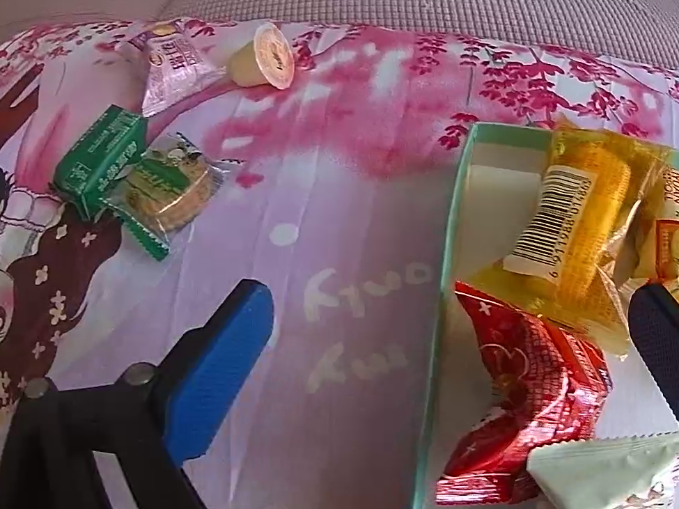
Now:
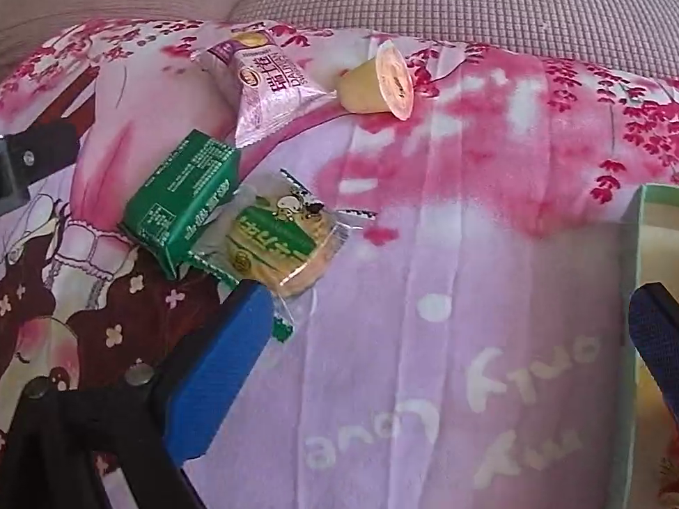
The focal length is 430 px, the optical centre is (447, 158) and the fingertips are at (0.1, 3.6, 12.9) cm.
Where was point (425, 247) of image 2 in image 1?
[283, 187]
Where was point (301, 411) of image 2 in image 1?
[172, 321]
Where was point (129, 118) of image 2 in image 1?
[65, 102]
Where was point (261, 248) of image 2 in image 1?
[150, 187]
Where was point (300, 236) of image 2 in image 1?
[180, 177]
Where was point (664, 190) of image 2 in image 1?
[497, 129]
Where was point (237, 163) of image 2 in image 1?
[144, 129]
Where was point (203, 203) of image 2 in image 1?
[114, 160]
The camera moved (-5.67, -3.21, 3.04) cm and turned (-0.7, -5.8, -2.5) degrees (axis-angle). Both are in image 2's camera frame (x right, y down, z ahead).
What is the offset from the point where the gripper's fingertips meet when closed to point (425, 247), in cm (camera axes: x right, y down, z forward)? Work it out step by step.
In image 1: (283, 187)
Lens distortion: too large to triangulate
Estimated depth ≈ 19.9 cm
Right of the camera = (x - centre x) * depth / focal length = (425 - 447) * 19.9 / 430 = -1.0 cm
Down from the camera = (y - centre y) * depth / focal length = (247 - 158) * 19.9 / 430 = 4.1 cm
From the fingertips = (right, down, depth) - fingertips = (-1.0, 4.1, 19.9) - (0.1, 3.6, 12.9) = (-1.1, 0.5, 7.0) cm
If I closed now, would that point be between the fingertips? no
